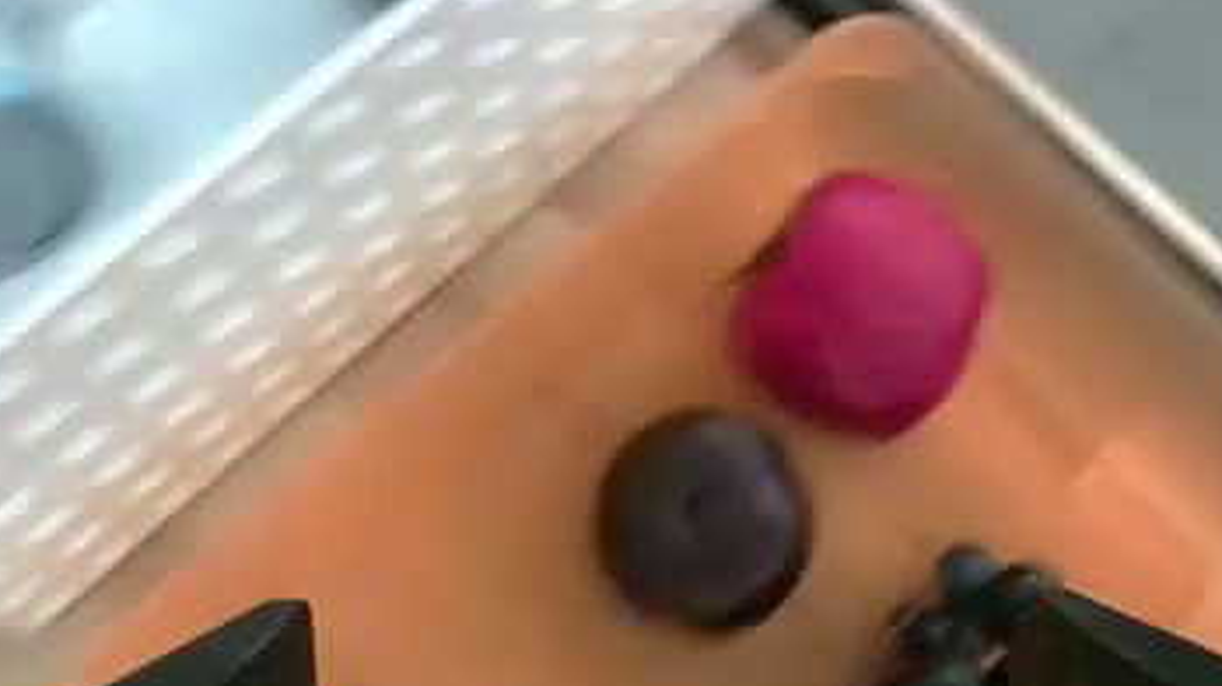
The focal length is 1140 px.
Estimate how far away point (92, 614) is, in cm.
30.4
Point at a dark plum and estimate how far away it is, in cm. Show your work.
Location: (709, 519)
Edges: (687, 626), (723, 412)
Size in pixels = sqrt((723 - 687)^2 + (626 - 412)^2) = 217 px
Real size: about 5.2 cm
Depth = focal length * real size / size in pixels = 1140 * 5.2 / 217 = 27.3 cm
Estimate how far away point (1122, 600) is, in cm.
31.1
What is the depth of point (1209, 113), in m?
1.32
